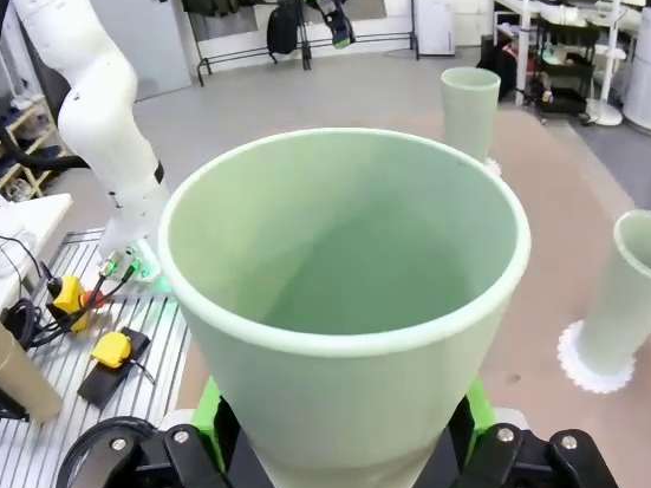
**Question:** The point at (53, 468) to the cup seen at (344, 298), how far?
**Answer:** 64.2 centimetres

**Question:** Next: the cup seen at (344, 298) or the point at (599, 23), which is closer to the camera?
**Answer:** the cup seen at (344, 298)

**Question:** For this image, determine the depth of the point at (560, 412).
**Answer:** 35.4 centimetres

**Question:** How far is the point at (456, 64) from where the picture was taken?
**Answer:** 335.7 centimetres

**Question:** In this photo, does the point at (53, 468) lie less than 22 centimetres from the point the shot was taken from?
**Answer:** no

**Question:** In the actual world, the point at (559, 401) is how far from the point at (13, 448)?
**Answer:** 79.5 centimetres

